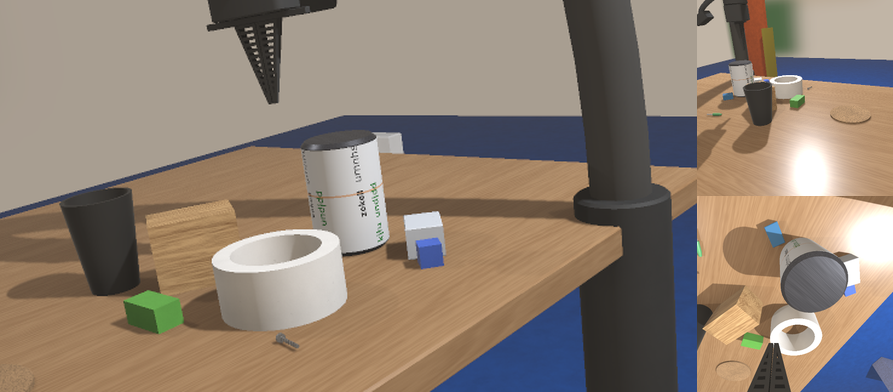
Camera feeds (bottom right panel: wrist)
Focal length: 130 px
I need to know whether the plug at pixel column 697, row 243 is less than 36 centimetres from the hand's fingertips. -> Yes
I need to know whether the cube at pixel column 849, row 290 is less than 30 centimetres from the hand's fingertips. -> Yes
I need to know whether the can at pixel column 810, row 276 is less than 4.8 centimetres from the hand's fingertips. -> No
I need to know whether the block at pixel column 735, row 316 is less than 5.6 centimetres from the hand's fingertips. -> No
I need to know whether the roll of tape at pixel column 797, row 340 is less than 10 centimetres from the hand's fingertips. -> No
